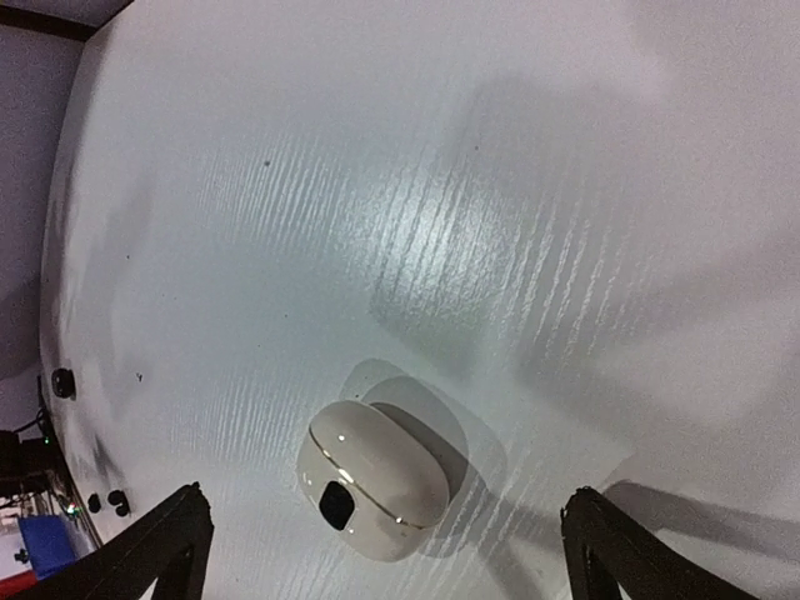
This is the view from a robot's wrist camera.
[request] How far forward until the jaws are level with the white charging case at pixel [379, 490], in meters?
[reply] around 0.019 meters
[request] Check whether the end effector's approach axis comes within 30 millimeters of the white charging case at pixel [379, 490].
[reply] yes
